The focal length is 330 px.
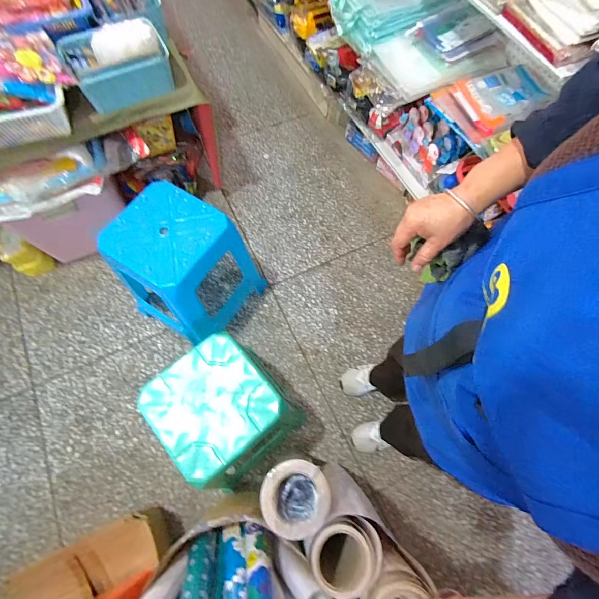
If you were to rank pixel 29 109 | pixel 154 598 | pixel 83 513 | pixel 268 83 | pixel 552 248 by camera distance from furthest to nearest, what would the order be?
pixel 268 83, pixel 83 513, pixel 29 109, pixel 154 598, pixel 552 248

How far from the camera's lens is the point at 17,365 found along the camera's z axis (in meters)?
1.211

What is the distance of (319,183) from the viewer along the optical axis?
5.068ft

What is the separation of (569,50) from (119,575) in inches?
65.67

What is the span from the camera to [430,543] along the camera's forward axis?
1.031m

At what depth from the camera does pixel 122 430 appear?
45.09 inches

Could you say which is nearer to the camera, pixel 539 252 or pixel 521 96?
pixel 539 252

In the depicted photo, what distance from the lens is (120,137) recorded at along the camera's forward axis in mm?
1092

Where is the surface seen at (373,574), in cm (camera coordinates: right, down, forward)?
(12.0, 44.8, 53.0)

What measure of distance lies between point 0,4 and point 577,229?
140.9 centimetres

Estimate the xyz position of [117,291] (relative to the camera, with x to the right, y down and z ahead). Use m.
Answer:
(-0.739, -0.032, 1.325)

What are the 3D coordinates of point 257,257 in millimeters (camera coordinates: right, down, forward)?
(-181, -179, 1389)

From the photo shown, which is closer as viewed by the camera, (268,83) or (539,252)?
(539,252)

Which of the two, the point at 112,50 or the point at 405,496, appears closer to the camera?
the point at 112,50

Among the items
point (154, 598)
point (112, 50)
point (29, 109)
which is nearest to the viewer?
point (154, 598)

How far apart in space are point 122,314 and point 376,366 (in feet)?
3.283

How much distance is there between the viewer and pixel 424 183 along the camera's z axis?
4.417ft

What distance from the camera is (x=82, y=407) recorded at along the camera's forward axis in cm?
116.2

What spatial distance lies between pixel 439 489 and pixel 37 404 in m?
1.429

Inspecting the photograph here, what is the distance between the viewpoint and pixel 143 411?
2.474 ft

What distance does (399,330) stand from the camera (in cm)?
129.8

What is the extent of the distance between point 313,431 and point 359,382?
0.234 metres

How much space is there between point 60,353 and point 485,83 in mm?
1736
